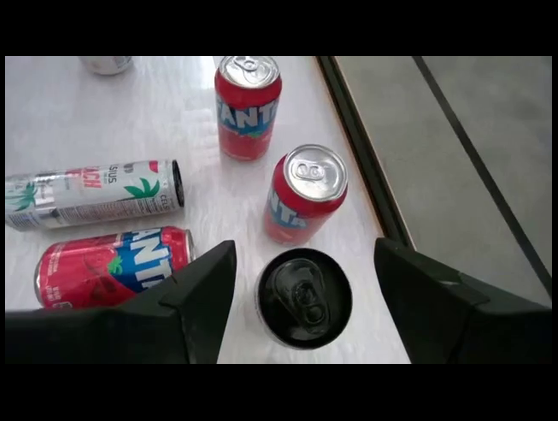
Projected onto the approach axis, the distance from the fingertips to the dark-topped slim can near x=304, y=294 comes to 38 millimetres.
